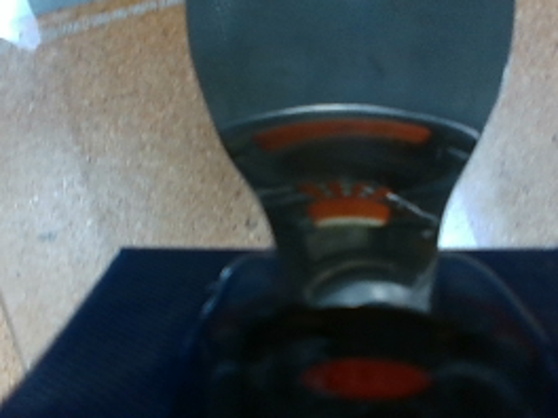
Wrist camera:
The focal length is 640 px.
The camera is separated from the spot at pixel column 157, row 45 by 240 millimeters.
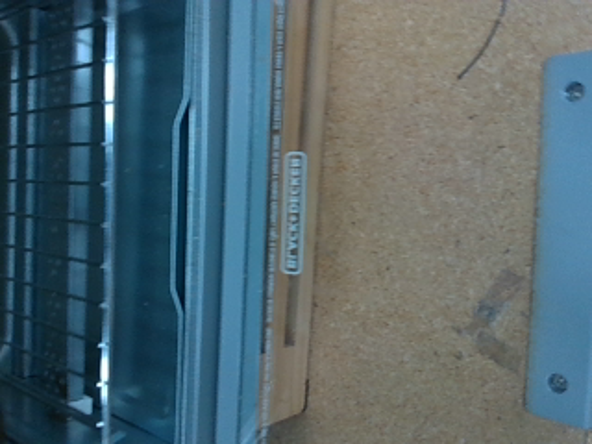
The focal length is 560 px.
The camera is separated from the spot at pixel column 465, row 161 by 288 millimeters.
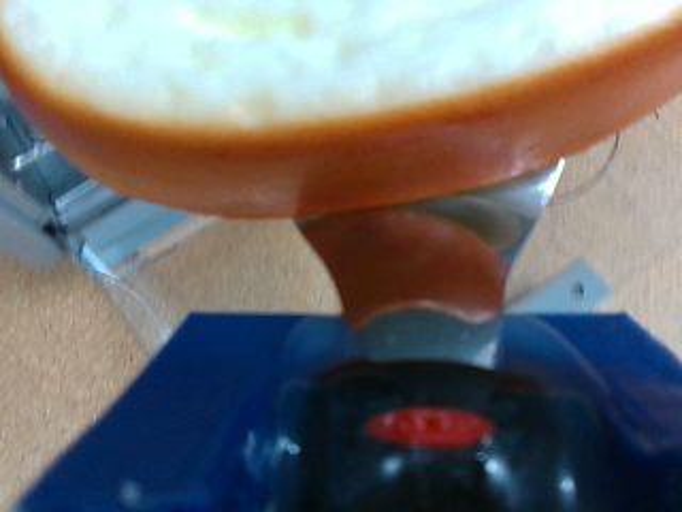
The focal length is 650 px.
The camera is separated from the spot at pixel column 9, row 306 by 387 millimeters.
